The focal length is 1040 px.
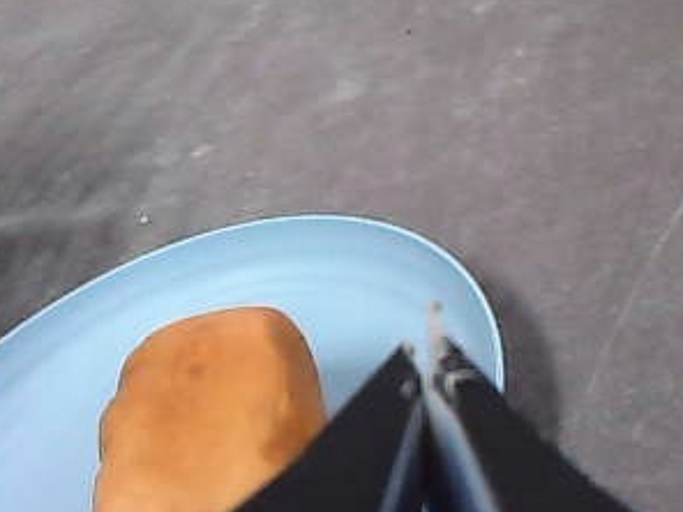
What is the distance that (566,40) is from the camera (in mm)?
454

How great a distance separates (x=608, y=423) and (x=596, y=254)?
0.072 meters

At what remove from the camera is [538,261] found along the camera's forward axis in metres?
0.343

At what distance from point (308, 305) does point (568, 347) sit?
0.094 meters

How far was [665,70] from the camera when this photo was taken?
406 mm

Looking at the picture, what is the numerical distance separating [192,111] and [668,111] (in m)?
0.250

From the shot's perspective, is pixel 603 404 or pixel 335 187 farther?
pixel 335 187

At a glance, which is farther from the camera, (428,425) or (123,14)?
(123,14)

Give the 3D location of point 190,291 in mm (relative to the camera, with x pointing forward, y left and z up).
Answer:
(378, 53, -12)

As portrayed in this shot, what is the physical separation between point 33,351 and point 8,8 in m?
0.497

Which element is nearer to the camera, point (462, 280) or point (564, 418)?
point (564, 418)

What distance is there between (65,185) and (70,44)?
196 millimetres

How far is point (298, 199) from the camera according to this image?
16.92 inches

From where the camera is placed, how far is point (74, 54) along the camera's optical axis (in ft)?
2.176

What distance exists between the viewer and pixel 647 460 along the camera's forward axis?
0.267 metres

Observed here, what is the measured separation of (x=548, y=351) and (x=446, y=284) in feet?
0.121

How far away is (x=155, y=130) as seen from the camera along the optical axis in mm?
529

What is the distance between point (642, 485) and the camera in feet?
0.856

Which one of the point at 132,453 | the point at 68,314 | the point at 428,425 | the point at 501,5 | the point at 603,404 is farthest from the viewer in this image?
the point at 501,5

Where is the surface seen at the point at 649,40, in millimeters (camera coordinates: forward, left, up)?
(428, -131, 92)

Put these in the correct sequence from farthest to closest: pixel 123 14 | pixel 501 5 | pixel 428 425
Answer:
1. pixel 123 14
2. pixel 501 5
3. pixel 428 425

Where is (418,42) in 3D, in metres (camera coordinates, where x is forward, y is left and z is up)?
(0.505, -0.038, 0.105)

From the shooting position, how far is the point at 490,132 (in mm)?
416
